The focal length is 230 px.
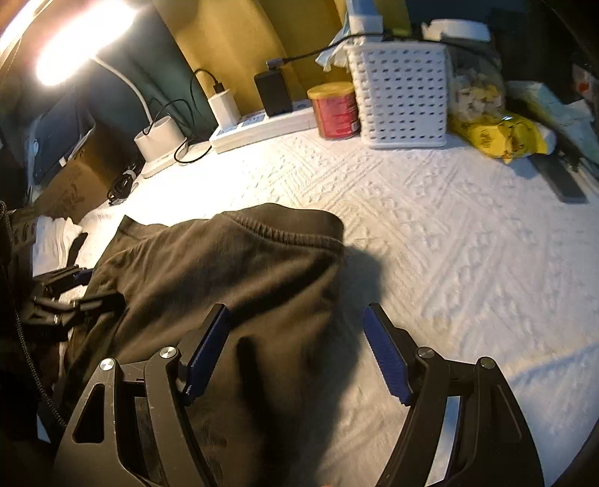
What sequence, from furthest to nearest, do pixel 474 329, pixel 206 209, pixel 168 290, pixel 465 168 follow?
pixel 206 209, pixel 465 168, pixel 168 290, pixel 474 329

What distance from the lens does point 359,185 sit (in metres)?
0.19

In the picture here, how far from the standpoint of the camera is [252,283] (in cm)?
13.2

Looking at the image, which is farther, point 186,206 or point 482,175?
point 186,206

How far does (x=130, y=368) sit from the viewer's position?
0.06 metres

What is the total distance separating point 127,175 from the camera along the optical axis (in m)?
0.36

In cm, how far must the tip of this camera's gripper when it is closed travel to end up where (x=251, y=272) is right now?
3.5

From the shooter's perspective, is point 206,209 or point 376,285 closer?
point 376,285

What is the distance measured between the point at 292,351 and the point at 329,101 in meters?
0.24

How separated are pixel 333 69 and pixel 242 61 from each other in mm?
130

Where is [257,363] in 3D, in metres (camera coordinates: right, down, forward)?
(-0.020, 0.061, 0.105)

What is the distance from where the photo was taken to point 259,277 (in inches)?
5.21

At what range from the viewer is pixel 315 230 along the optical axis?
0.433ft

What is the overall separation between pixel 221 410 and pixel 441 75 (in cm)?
29.8

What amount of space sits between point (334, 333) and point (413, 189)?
0.13 meters

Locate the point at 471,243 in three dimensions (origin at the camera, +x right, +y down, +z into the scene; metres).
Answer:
(0.121, 0.000, 0.126)

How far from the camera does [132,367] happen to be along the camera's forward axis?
62mm

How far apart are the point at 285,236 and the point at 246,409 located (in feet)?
0.32

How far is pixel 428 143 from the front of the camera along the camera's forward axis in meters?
0.20

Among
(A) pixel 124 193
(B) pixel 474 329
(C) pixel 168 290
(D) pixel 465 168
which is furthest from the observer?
(A) pixel 124 193

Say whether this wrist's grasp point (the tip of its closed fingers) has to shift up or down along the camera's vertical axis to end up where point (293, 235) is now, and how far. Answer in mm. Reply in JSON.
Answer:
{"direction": "up", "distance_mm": 42}

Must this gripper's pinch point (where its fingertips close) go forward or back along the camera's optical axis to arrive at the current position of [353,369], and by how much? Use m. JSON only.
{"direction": "back", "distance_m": 0.023}

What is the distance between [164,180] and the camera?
32.4 cm

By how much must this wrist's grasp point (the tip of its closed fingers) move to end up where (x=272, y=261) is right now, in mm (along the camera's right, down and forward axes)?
(-15, -26, 5)

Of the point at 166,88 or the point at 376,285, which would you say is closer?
the point at 376,285

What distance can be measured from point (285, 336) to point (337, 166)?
0.17m

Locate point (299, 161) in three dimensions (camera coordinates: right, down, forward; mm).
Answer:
(3, -91, 242)
